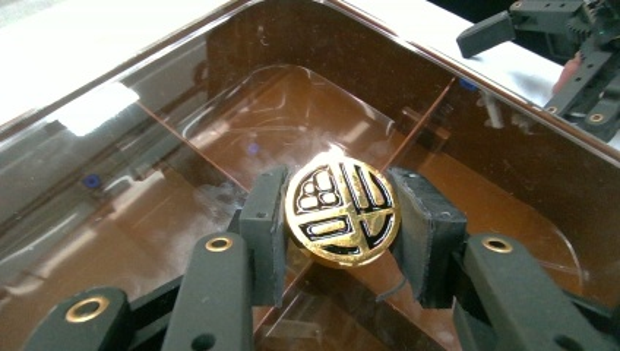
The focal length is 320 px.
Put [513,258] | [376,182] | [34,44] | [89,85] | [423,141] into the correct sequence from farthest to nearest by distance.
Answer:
1. [34,44]
2. [423,141]
3. [89,85]
4. [376,182]
5. [513,258]

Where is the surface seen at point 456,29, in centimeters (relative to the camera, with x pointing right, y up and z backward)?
(13.6, 13.5, -29.1)

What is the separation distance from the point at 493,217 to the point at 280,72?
0.566 ft

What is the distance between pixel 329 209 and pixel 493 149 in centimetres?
15.0

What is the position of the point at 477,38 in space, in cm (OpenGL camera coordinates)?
(13.4, 11.0, -25.3)

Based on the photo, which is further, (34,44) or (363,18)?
(34,44)

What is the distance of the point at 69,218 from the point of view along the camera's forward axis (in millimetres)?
164

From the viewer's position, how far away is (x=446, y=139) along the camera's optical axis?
19.8 centimetres

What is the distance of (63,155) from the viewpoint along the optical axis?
0.146 metres

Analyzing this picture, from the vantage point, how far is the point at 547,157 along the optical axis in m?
0.168

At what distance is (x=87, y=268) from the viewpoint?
157mm

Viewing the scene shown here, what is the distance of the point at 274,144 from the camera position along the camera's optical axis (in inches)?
8.02

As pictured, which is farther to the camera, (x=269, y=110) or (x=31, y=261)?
(x=269, y=110)

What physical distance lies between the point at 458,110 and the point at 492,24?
114mm

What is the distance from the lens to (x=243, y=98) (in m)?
0.219

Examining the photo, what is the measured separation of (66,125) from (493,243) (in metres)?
0.167

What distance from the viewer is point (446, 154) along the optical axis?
209mm

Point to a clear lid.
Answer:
[182, 132]
